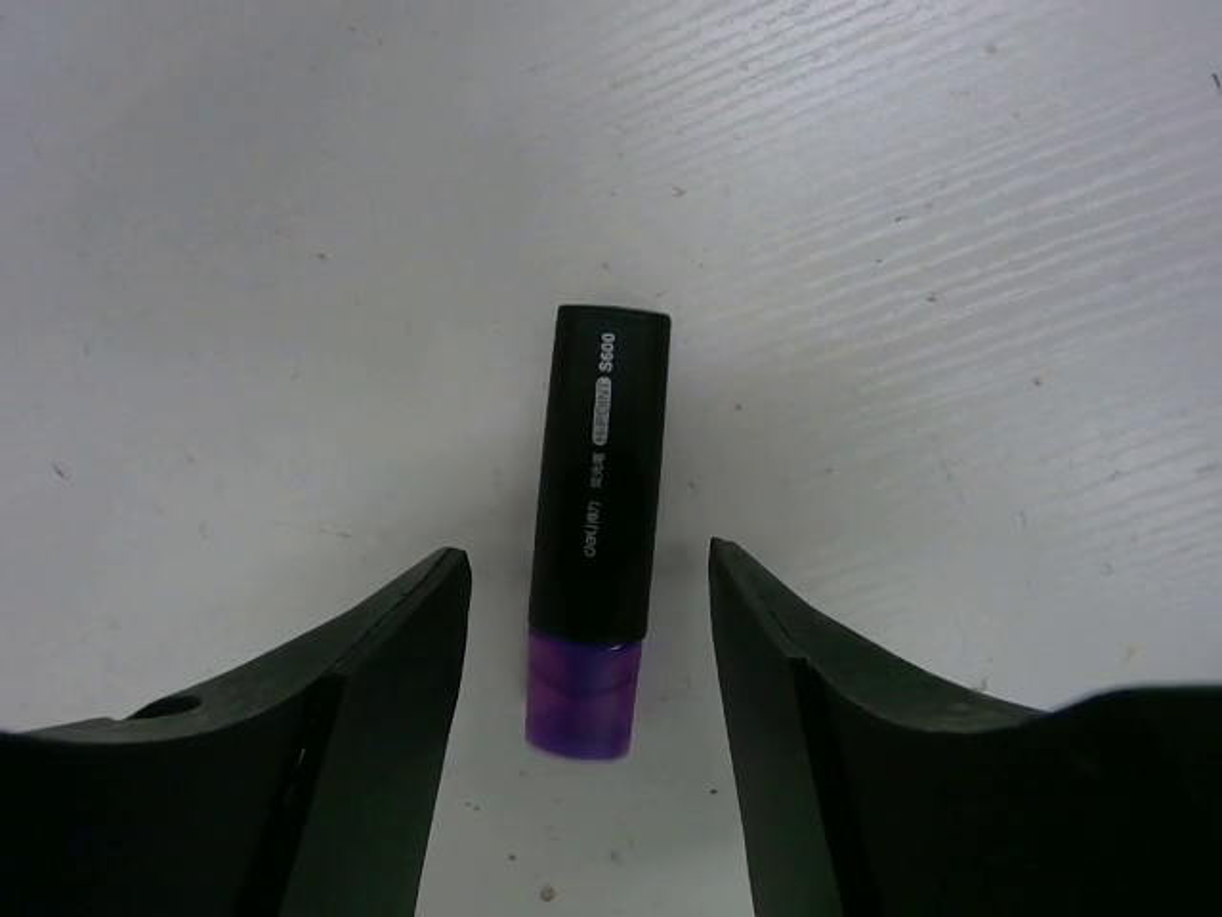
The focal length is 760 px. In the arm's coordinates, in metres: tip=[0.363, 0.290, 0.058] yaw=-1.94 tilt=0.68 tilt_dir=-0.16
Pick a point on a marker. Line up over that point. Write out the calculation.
Marker: at (596, 524)
Where the gripper would land: (602, 538)
Gap right in the picture ≈ -0.001 m
Gap up in the picture ≈ 0.003 m
Picture right, in the arm's axes = (cos(yaw), sin(yaw)) = (cos(-1.94), sin(-1.94)) = (-0.361, -0.933)
Picture up, in the arm's axes = (-sin(yaw), cos(yaw)) = (0.933, -0.361)
Move = gap right × picture right + gap up × picture up = -0.001 × (-0.361, -0.933) + 0.003 × (0.933, -0.361) = (0.003, 0.000) m
New position = tip + move = (0.363, 0.290) + (0.003, 0.000) = (0.366, 0.290) m
Distance to move = √(0.003² + 0.000²) = 0.003 m
Lined up already (within 0.02 m)? 0.003 < 0.02, so yes
